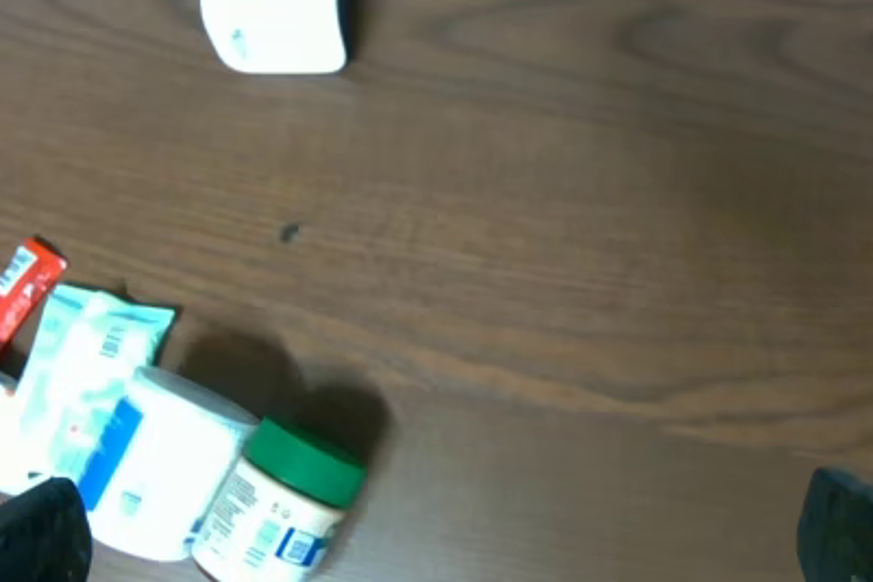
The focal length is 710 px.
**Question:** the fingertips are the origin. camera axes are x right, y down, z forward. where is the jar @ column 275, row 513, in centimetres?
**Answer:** (-8.0, 8.7, 27.0)

